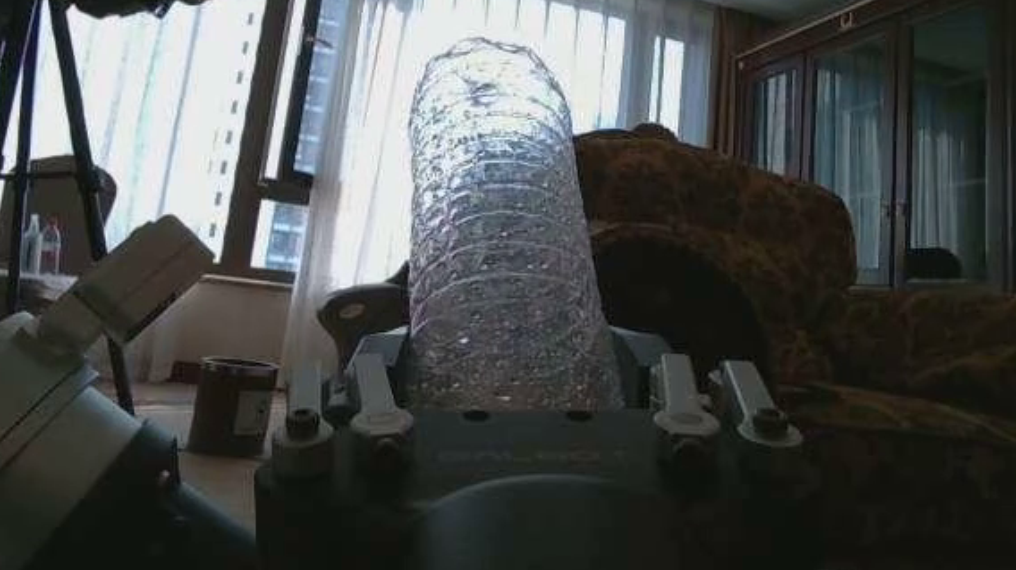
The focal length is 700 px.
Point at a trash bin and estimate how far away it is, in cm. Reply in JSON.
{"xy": [237, 417], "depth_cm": 184.3}
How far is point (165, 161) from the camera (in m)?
3.057
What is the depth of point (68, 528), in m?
0.208
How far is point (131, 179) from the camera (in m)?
2.987
